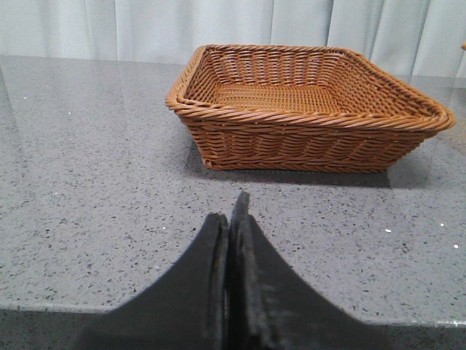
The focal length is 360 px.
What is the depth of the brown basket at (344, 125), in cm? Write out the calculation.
True span: about 23.4 cm
Edges: (168, 106), (450, 111)
Span in the image = sqrt((450 - 168)^2 + (111 - 106)^2) = 282 px
Depth = focal length * true span / span in the image = 360 * 23.4 / 282 = 29.9 cm
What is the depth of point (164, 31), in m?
0.727
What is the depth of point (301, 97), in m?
0.516
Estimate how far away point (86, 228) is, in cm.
24.4
